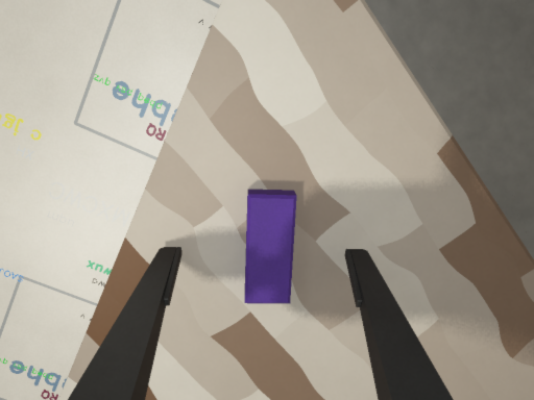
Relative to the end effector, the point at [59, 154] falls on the left.
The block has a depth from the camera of 17.2 cm.
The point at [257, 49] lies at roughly 16.3 cm from the camera.
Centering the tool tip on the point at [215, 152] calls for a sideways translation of 2.0 cm left.
